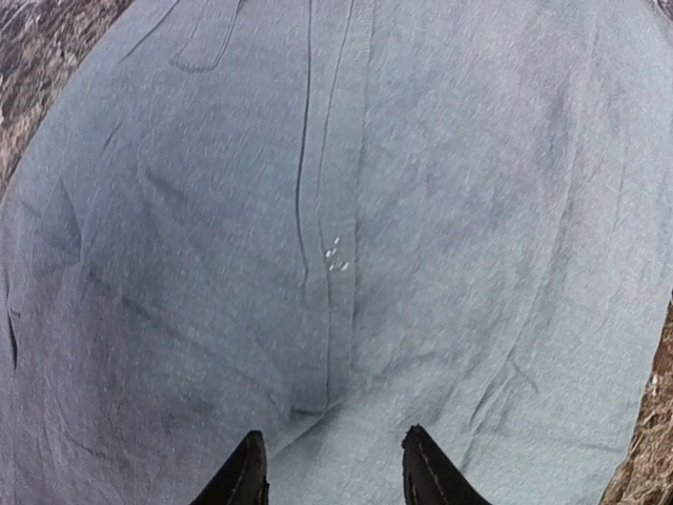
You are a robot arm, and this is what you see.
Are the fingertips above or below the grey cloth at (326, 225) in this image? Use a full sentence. The fingertips appear below the grey cloth at (326, 225) in the image.
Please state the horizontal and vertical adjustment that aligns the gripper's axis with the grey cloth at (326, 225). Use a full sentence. To line the gripper up with the grey cloth at (326, 225) in its own frame, it should move 0.3 centimeters to the left and 4.0 centimeters up.
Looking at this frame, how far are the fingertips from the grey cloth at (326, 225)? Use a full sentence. Right now, the grey cloth at (326, 225) is 8.0 centimeters from the gripper tips.
